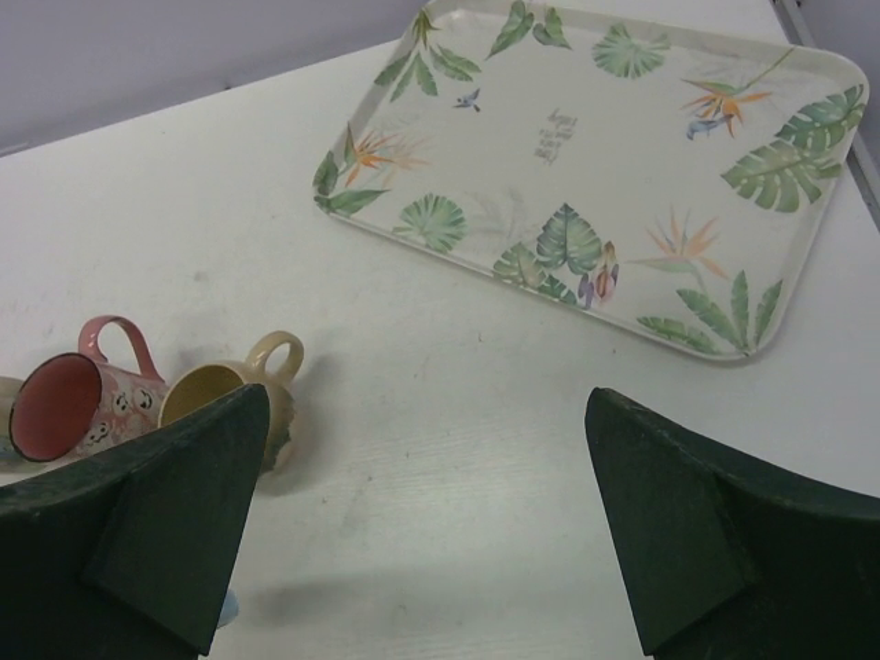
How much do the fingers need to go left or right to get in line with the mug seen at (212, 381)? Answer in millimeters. The left-right offset of the mug seen at (212, 381) with respect to the end effector is 179 mm to the left.
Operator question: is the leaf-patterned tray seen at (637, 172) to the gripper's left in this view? no
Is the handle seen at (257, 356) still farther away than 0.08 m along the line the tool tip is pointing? yes
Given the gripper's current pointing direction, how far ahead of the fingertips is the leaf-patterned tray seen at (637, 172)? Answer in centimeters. Ignoring sideways offset, the leaf-patterned tray seen at (637, 172) is ahead of the fingertips along the gripper's pointing direction by 33.2 cm.
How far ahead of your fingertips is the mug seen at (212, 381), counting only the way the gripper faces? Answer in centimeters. The forward offset of the mug seen at (212, 381) from the gripper's fingertips along the tool axis is 16.6 cm.
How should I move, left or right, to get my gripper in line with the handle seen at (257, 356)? To center on the handle seen at (257, 356), the arm must translate left.
